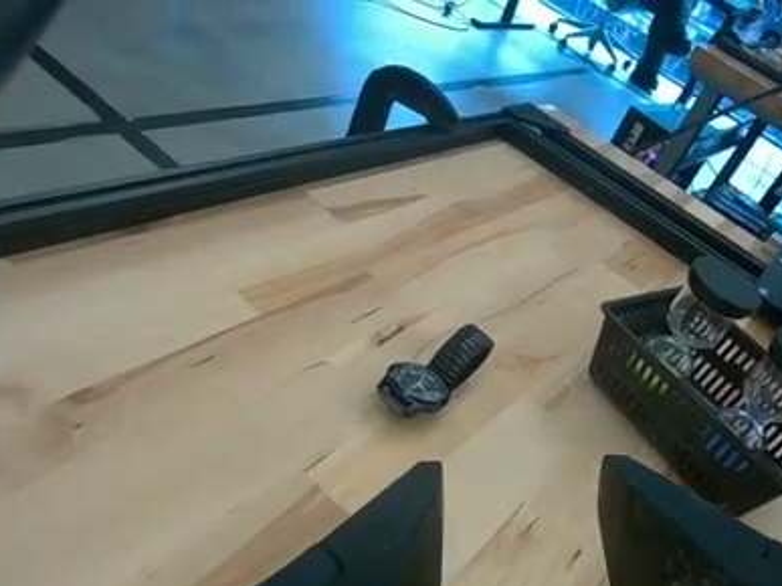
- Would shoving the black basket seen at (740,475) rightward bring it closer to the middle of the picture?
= no
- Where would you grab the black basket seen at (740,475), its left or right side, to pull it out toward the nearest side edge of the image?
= right
